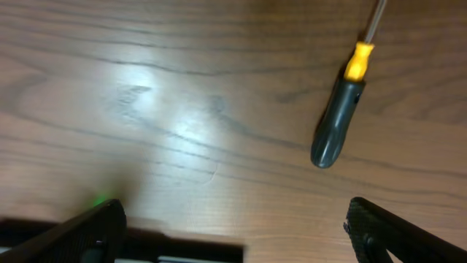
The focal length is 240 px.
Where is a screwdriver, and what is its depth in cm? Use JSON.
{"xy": [331, 131], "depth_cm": 17.4}
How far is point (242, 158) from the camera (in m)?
0.212
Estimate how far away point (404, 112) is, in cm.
18.2
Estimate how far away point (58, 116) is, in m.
0.194
